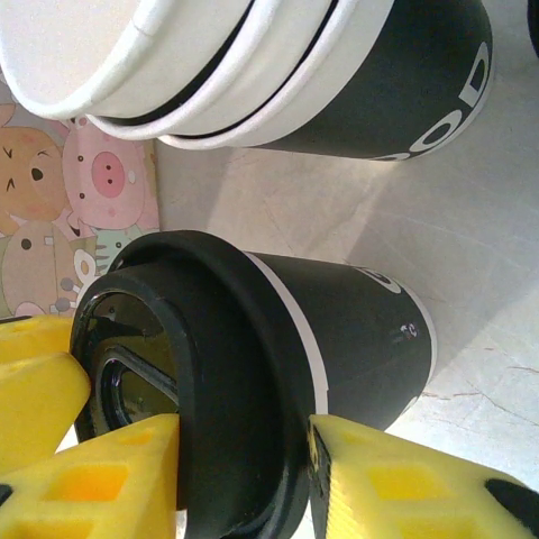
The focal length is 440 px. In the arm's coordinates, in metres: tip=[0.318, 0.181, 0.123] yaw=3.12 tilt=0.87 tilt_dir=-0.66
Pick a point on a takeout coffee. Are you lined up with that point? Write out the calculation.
Takeout coffee: at (335, 338)
Going straight down, the gripper lands at: (246, 437)
Error right in the image: about 0.002 m
Error up in the image: about 0.017 m
Image right, in the arm's axes = (cos(yaw), sin(yaw)) = (cos(3.12), sin(3.12)) = (-1.000, 0.022)
Image up, in the arm's axes = (-sin(yaw), cos(yaw)) = (-0.022, -1.000)
Move = error right * image right + error up * image up = 0.002 * (-1.000, 0.022) + 0.017 * (-0.022, -1.000) = (-0.002, -0.017) m
New position = tip + move = (0.318, 0.181) + (-0.002, -0.017) = (0.316, 0.164) m
Length of the move = sqrt((-0.002)^2 + (-0.017)^2) = 0.017 m
Lined up (within 0.02 m)? 0.017 < 0.02, so yes
